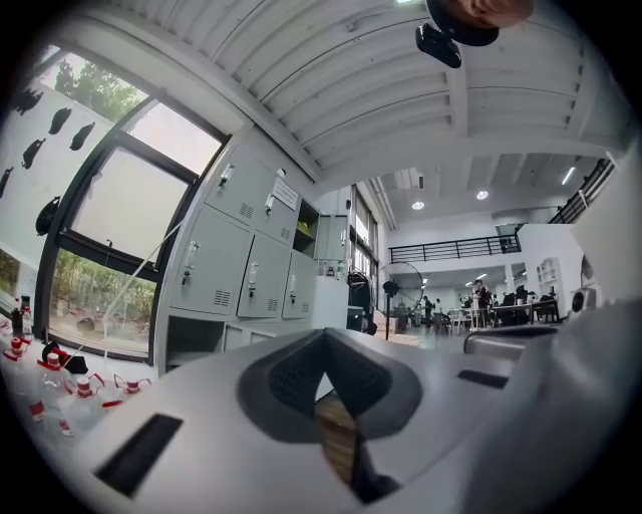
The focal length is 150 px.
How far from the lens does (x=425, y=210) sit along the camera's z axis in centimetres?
559.4

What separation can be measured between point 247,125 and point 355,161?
1.33 m

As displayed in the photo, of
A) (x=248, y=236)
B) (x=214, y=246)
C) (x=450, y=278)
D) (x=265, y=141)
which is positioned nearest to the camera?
(x=214, y=246)

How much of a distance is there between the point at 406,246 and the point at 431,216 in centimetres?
180.4

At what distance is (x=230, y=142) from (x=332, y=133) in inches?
44.40

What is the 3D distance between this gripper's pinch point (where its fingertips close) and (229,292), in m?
0.67

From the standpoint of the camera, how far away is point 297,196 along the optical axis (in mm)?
1064

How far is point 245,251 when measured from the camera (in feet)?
2.29

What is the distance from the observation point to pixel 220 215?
23.65 inches

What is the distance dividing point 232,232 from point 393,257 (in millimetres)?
6977

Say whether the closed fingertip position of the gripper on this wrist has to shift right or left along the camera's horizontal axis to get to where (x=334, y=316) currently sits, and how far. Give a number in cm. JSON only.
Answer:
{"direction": "right", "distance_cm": 10.4}

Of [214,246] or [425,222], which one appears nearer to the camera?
[214,246]

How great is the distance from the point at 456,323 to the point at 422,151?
502.7 centimetres

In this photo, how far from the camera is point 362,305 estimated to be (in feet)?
8.33

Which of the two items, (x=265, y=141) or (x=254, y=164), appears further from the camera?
(x=265, y=141)

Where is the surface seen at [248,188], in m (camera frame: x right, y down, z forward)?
(-0.393, -0.368, 0.727)

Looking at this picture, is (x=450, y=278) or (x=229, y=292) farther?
(x=450, y=278)

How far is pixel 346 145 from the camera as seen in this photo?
1.61m

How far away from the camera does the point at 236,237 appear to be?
66.5cm

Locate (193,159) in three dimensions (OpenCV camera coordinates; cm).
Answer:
(-115.8, -88.2, 97.6)

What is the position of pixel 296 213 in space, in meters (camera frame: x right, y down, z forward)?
(-0.178, -0.307, 1.041)

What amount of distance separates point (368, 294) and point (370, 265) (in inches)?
107.06

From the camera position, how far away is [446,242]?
5249mm

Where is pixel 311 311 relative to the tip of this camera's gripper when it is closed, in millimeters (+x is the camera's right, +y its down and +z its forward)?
(-82, 355, 969)

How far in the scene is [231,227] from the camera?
2.116ft

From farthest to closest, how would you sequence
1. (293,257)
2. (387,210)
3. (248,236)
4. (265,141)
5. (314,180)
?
(387,210)
(314,180)
(265,141)
(293,257)
(248,236)

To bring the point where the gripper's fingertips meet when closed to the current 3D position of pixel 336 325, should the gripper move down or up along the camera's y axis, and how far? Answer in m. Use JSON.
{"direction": "down", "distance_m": 0.558}
